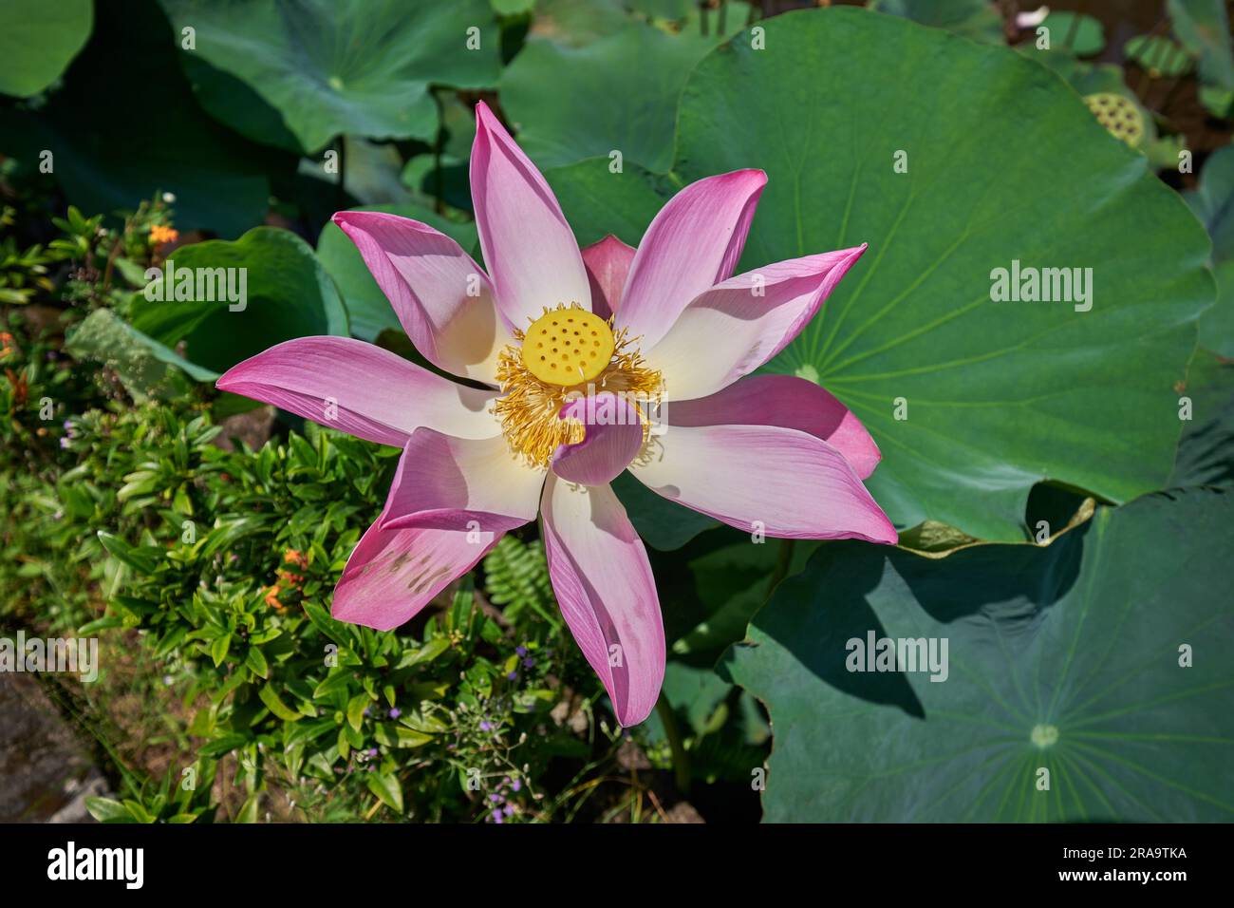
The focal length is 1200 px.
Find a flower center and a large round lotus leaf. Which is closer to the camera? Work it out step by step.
Flower center: pixel (566, 378), depth ≈ 38.5 cm
Large round lotus leaf: pixel (949, 257), depth ≈ 48.1 cm
Comparison: 38.5 < 48.1
Closer: flower center
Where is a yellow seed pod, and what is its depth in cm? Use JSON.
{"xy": [568, 348], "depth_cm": 38.7}
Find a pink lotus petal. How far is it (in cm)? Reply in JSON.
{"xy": [359, 390], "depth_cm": 37.7}
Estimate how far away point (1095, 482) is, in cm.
46.5
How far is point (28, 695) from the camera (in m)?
0.555
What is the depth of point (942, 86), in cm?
48.2
